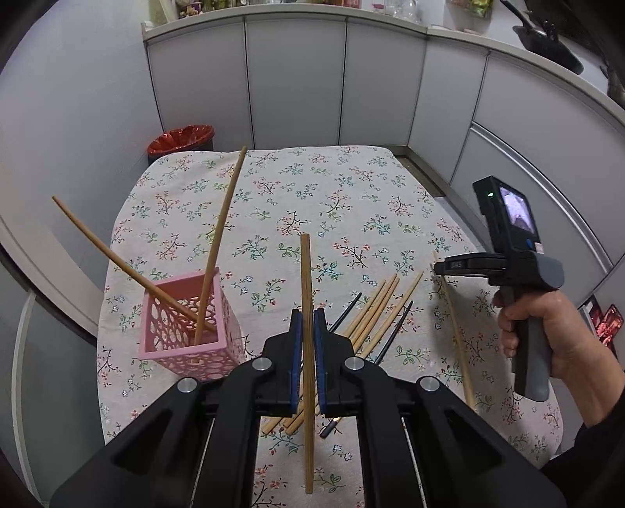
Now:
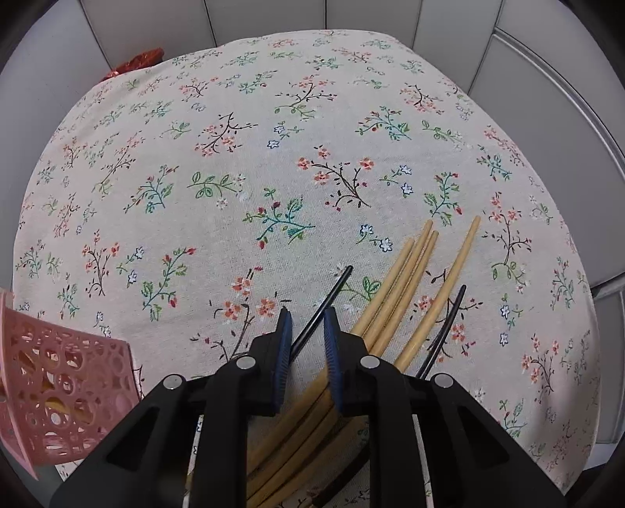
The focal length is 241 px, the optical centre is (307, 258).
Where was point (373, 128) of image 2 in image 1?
[371, 228]
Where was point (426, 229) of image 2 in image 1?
[393, 277]
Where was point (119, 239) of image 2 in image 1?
[232, 270]
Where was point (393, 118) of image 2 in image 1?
[382, 221]
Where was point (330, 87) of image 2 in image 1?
[349, 201]
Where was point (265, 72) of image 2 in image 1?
[310, 185]
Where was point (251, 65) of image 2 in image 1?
[300, 176]
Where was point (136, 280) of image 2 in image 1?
[247, 292]
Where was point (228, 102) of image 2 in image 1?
[291, 203]
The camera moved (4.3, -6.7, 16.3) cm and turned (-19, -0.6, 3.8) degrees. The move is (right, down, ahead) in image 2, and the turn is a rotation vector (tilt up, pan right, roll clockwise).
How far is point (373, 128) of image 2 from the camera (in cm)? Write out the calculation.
In image 1: (371, 228)
Lens distortion: too large to triangulate
Estimated depth ≈ 17.0 cm
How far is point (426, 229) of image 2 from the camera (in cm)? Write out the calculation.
In image 1: (393, 277)
Lens distortion: too large to triangulate
Estimated depth ≈ 13.9 cm
